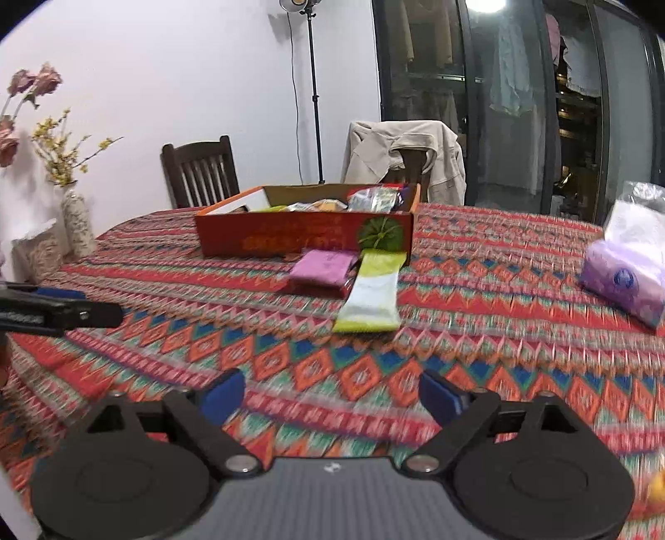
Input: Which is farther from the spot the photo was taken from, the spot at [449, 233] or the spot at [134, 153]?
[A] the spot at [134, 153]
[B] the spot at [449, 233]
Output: A
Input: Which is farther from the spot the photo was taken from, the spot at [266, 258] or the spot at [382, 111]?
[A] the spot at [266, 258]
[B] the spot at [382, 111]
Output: B
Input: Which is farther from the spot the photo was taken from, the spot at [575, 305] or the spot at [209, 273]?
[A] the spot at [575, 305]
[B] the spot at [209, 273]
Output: B
